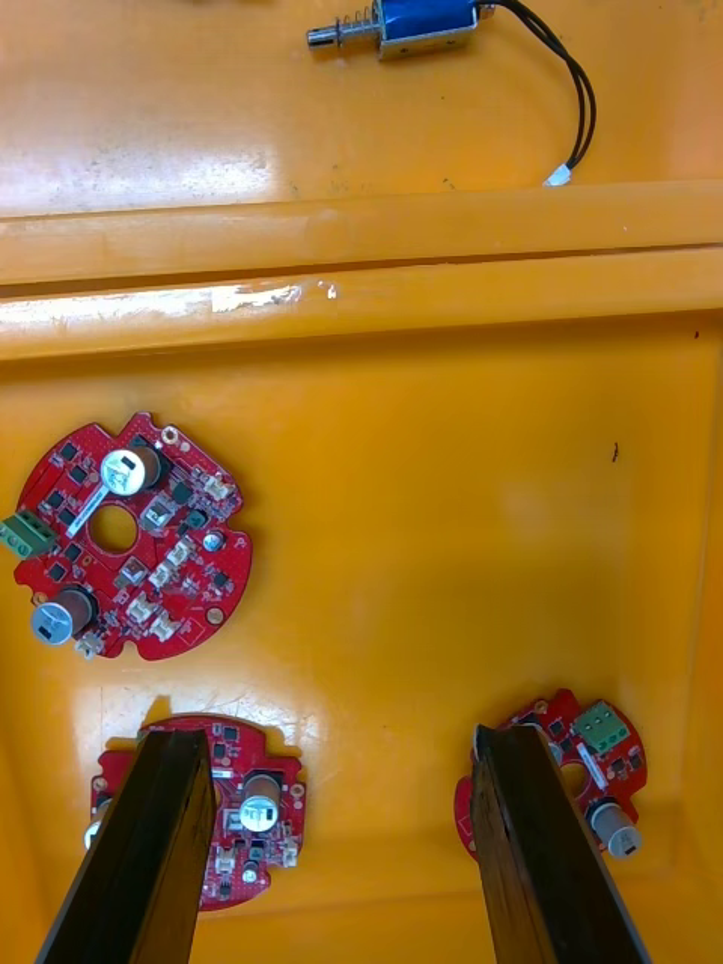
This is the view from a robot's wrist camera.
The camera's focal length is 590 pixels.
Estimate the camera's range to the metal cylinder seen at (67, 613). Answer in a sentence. The metal cylinder seen at (67, 613) is at a depth of 209 millimeters.
